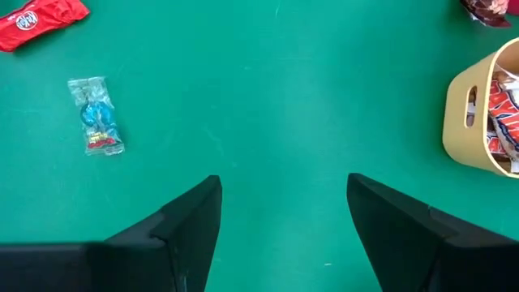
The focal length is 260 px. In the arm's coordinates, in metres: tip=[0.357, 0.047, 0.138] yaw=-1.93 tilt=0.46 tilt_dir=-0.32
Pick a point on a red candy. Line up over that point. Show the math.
Red candy: pixel (45, 15)
Where the gripper would land: (272, 180)
Error right in the picture ≈ -0.206 m
Error up in the picture ≈ 0.147 m
Picture right, in the arm's axes = (cos(yaw), sin(yaw)) = (cos(-1.93), sin(-1.93)) = (-0.352, -0.936)
Picture up, in the arm's axes = (-sin(yaw), cos(yaw)) = (0.936, -0.352)
Move = error right * picture right + error up * picture up = -0.206 * (-0.352, -0.936) + 0.147 * (0.936, -0.352) = (0.210, 0.141) m
Goal = tip + move = (0.357, 0.047) + (0.210, 0.141) = (0.567, 0.188) m
Distance to move = sqrt(0.210^2 + 0.141^2) = 0.253 m
Already lined up (within 0.02 m)? 0.253 >= 0.02, so no
